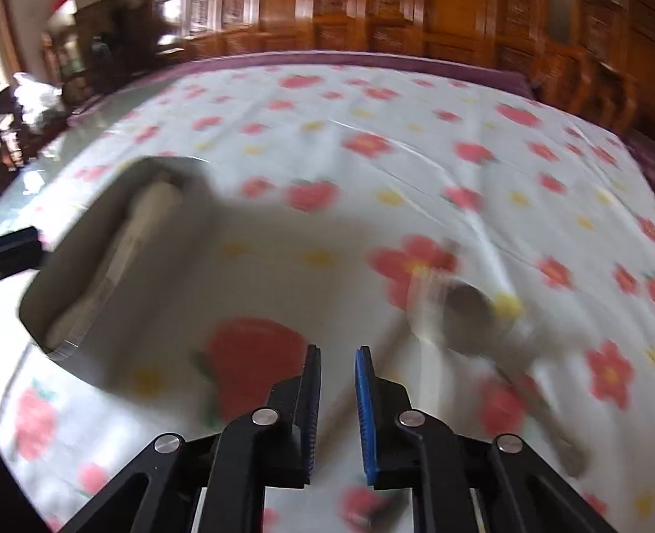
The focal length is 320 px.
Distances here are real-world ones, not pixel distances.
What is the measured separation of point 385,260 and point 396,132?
0.206 meters

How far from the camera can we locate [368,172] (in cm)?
31.2

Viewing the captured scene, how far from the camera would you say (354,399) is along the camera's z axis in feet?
0.583

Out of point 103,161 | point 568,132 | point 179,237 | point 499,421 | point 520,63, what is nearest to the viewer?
point 499,421

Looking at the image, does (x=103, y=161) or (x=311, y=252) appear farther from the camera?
(x=103, y=161)

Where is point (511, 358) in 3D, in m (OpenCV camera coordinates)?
(0.122, 0.060, 0.179)

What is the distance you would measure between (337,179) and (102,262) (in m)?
0.259

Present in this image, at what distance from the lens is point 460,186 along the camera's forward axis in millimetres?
292

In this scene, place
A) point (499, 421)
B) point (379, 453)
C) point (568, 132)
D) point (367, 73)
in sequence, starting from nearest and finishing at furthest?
point (379, 453)
point (499, 421)
point (568, 132)
point (367, 73)

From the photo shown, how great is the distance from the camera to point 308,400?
0.087m

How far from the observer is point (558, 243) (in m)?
0.238

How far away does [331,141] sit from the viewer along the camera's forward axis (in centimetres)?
35.6

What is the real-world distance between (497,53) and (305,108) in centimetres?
93.7

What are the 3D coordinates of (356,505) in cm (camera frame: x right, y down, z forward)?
(1.5, 13.0, 13.7)

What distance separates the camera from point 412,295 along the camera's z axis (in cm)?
21.9

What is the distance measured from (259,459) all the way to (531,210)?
1.030ft

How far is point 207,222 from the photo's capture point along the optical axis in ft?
0.874

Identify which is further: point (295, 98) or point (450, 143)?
point (295, 98)

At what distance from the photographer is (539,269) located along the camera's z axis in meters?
0.223

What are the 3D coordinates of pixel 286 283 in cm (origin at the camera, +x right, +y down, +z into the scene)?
(-3.1, 1.3, 23.4)

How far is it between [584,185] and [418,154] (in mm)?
224

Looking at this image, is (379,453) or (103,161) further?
(103,161)

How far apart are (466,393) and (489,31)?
1.224 metres
